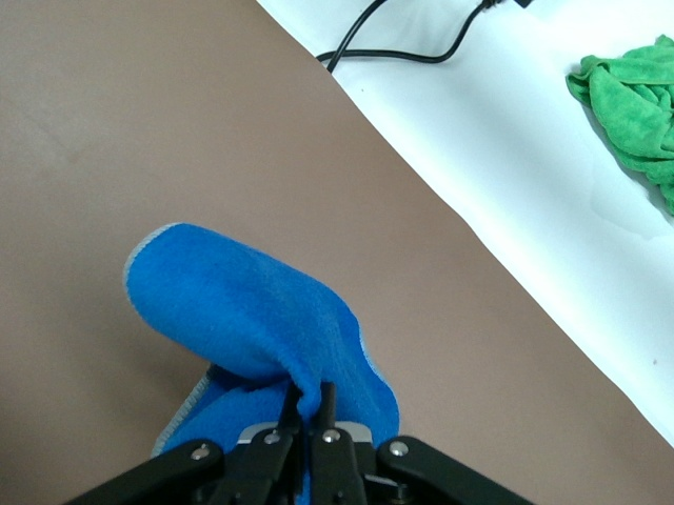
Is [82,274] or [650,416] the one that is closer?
[82,274]

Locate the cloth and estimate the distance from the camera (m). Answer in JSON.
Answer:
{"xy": [264, 327], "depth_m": 0.164}

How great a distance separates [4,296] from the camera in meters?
0.266

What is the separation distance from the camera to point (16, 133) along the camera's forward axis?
298mm

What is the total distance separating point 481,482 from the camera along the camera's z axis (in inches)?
3.74

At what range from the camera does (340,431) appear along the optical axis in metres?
0.118

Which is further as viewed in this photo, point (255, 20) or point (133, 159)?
point (255, 20)

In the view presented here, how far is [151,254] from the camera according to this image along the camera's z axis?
171 millimetres

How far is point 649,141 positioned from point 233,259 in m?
0.449

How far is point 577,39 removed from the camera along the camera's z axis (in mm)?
473

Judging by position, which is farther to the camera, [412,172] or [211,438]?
[412,172]

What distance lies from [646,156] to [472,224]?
0.220 metres

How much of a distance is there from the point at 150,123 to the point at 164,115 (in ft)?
0.044

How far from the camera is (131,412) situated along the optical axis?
262 millimetres

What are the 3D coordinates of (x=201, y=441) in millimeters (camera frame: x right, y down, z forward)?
(-38, 52, 112)

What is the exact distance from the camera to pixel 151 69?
334 mm

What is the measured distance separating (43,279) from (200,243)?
0.171 meters

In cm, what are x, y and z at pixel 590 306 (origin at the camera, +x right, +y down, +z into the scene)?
(22.8, 4.8, 36.8)
